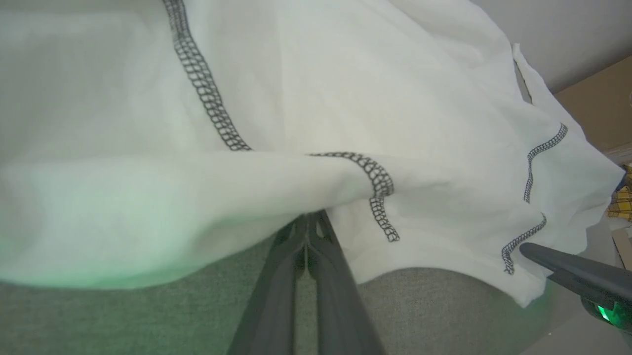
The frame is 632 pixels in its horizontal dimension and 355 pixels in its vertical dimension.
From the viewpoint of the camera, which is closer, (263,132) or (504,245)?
(263,132)

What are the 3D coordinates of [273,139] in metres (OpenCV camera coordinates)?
(-0.019, -0.016, 0.113)

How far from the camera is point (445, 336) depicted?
0.147 metres

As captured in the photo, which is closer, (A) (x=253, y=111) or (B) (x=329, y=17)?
(A) (x=253, y=111)

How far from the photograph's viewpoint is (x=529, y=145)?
21.1 centimetres

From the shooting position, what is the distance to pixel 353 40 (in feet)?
0.485

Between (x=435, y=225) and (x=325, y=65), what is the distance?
114 mm

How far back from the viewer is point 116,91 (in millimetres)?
86

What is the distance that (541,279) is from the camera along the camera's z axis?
7.02 inches

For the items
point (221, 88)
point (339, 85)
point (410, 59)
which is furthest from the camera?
point (410, 59)

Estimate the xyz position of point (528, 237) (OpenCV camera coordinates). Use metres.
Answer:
(0.165, 0.050, 0.180)

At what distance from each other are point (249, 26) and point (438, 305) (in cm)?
19.1

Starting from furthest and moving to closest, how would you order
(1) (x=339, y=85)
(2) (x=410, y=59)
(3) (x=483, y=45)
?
1. (3) (x=483, y=45)
2. (2) (x=410, y=59)
3. (1) (x=339, y=85)

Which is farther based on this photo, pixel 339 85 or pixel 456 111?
pixel 456 111

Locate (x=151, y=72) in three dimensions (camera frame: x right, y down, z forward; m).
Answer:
(-0.064, -0.040, 0.094)

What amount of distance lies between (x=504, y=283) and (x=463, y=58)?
7.00 inches

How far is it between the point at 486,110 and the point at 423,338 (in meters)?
0.171

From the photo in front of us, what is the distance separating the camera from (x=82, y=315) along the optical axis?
7.5 cm

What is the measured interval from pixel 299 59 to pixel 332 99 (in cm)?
2.8

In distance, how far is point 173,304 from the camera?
86mm

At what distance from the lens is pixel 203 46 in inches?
3.90

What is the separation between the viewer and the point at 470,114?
0.589 feet

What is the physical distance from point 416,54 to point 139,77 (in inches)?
6.34
